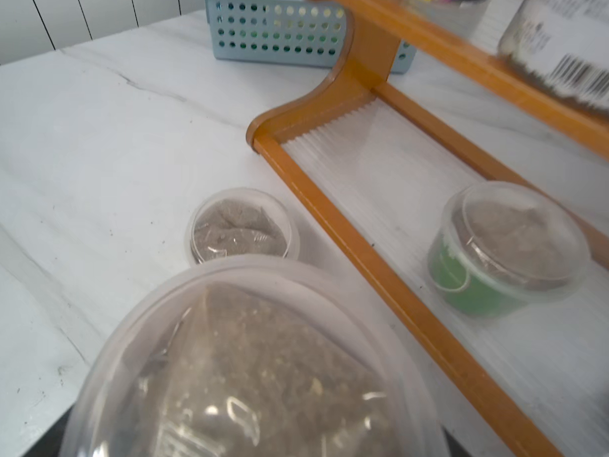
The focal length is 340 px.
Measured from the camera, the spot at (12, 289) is 24.0 centimeters away.
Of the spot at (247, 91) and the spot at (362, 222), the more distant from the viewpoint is the spot at (247, 91).
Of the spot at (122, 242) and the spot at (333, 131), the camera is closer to the spot at (122, 242).
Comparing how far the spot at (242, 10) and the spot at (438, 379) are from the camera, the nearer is the spot at (438, 379).
